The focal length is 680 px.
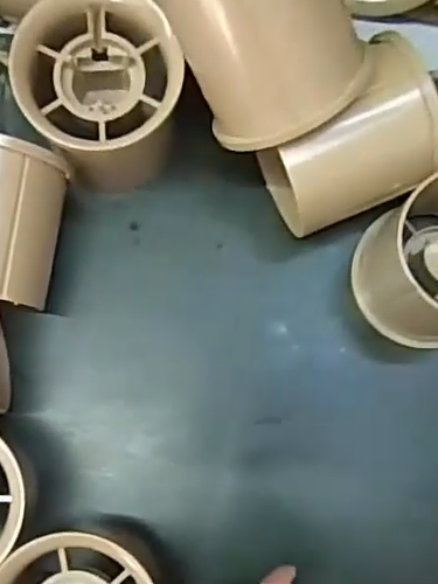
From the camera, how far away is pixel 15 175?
0.223 metres

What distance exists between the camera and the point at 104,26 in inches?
9.39

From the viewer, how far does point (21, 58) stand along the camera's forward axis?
23.0cm

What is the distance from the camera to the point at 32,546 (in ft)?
0.647

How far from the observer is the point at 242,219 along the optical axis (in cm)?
27.1

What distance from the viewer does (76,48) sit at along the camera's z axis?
23.7cm

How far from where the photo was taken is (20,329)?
265 millimetres

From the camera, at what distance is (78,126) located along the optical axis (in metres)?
0.240

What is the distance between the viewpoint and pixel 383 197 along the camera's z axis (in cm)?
24.1
